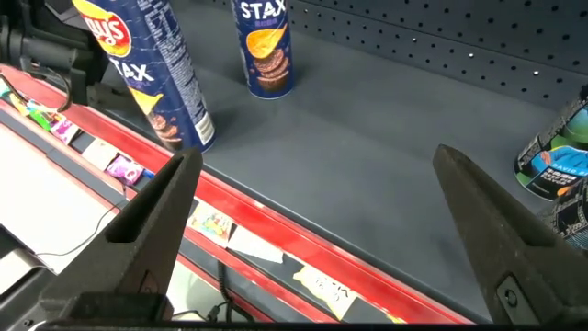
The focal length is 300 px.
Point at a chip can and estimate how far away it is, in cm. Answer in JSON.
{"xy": [133, 27], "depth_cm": 21.1}
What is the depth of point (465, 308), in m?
0.25
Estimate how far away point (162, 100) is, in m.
0.27
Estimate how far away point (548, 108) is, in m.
0.38
